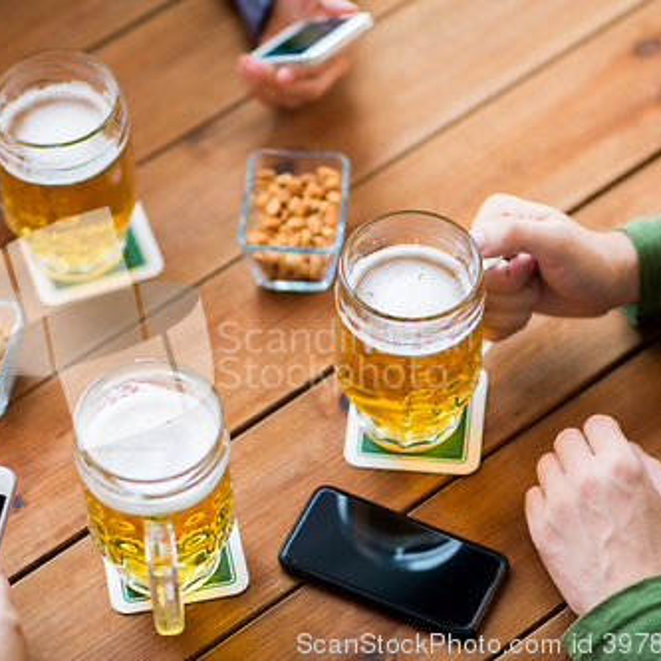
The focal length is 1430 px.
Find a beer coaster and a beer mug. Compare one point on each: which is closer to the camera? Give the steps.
Beer coaster: at (205, 592), depth ≈ 92.9 cm
Beer mug: at (155, 479), depth ≈ 81.0 cm
Depths: 81.0 < 92.9
Closer: beer mug
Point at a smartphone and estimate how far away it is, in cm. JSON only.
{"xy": [394, 560], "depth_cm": 92.1}
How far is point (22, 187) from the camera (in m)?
0.995
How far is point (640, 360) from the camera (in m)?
1.007
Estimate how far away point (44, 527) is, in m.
0.962
